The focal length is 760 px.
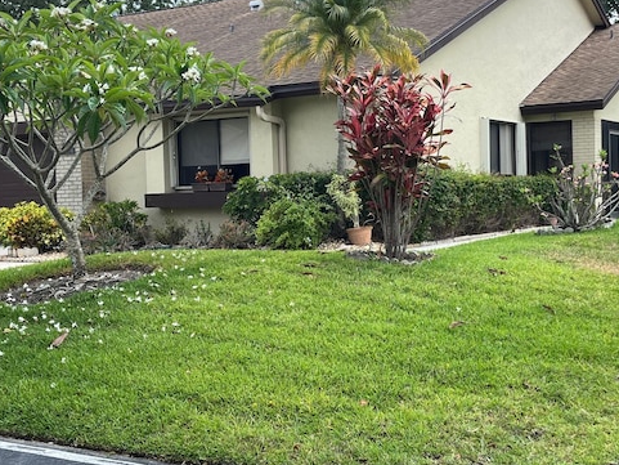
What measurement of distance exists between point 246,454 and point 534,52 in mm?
16412

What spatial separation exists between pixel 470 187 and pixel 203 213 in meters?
5.24

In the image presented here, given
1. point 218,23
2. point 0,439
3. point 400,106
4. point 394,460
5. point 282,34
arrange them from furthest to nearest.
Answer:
point 218,23 → point 282,34 → point 400,106 → point 0,439 → point 394,460

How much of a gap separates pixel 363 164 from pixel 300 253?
152 cm

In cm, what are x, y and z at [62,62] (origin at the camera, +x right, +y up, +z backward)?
(-224, 154, -693)

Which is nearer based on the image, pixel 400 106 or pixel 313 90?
pixel 400 106

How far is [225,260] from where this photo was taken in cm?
943

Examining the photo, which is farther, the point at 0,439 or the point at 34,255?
the point at 34,255

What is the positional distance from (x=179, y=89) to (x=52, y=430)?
4096mm

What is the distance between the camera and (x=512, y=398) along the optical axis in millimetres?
5344

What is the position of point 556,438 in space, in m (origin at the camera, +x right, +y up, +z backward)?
(1.55, -1.29, -4.77)

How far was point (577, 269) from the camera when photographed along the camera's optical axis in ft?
31.2

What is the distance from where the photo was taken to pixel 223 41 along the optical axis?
1817cm

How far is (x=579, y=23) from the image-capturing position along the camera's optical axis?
2127cm

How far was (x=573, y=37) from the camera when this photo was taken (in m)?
20.9

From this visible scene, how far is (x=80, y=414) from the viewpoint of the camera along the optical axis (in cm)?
537

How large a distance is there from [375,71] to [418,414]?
204 inches

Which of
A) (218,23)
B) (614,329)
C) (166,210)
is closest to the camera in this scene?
(614,329)

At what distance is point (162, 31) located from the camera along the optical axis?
8.68 m

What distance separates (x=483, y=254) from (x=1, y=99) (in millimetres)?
6137

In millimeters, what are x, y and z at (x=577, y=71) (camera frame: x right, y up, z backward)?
(6903, 4148, -19342)

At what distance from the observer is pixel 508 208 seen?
598 inches

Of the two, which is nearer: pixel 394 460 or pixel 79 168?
pixel 394 460
